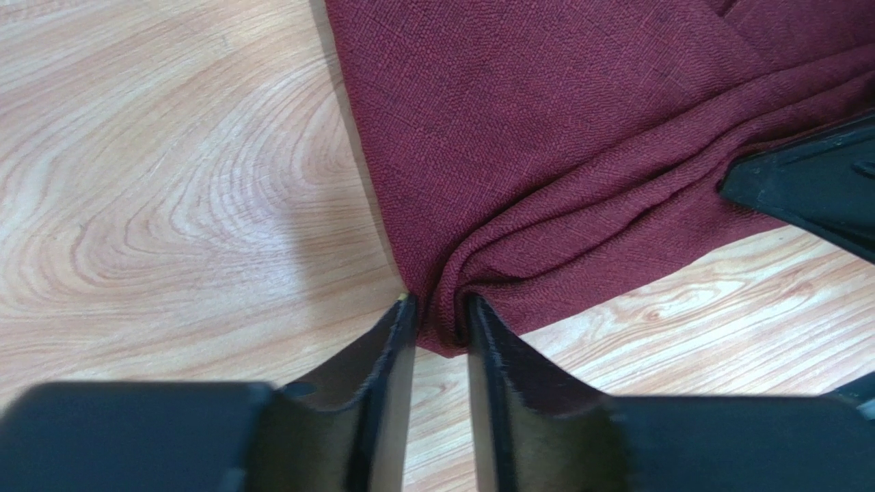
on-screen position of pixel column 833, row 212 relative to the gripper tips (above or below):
above
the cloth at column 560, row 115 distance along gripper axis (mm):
48
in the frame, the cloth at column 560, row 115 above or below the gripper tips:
above
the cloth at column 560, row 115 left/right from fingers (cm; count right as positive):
4
